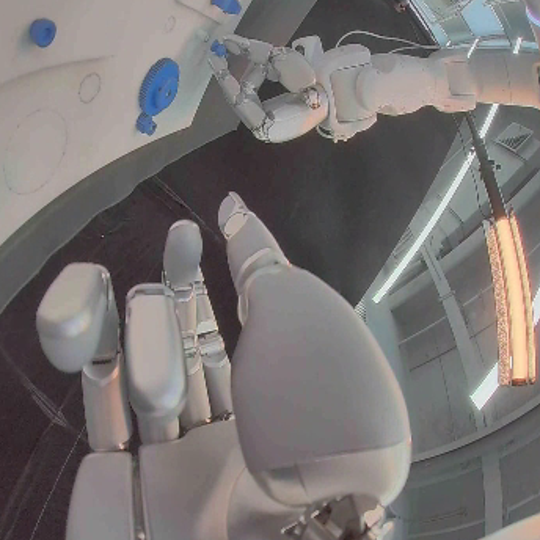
Given the point at x=239, y=168 and the point at x=410, y=299, return the one farther from the camera.
Answer: The point at x=410, y=299
what depth is the point at x=393, y=239 at
Answer: 112.4 centimetres
Range to the point at x=421, y=281?
Answer: 234.0 centimetres
